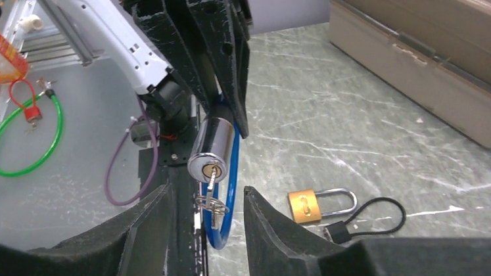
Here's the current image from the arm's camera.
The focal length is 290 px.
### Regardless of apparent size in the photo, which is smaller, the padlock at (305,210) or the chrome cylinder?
The chrome cylinder

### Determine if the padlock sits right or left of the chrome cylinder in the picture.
Right

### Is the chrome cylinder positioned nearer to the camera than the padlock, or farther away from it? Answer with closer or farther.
Closer

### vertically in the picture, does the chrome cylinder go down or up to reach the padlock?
Down

